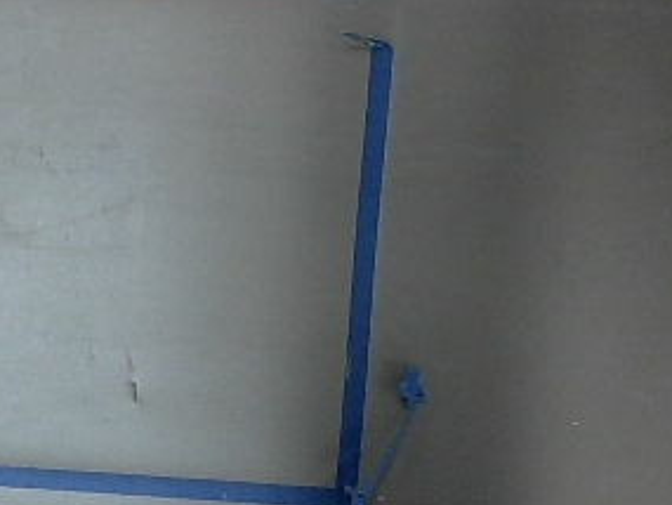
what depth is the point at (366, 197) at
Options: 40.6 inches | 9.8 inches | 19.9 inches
19.9 inches
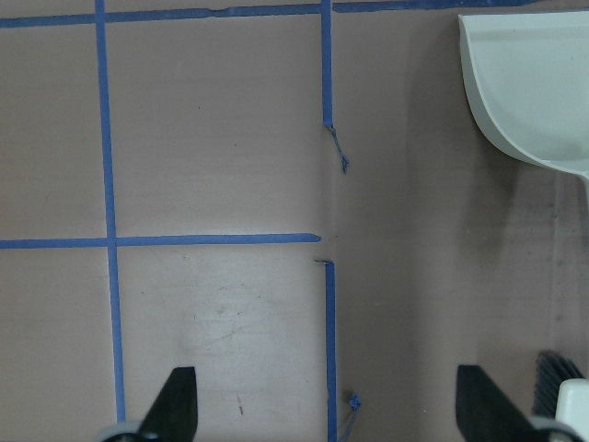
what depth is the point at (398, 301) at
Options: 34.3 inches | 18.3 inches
18.3 inches
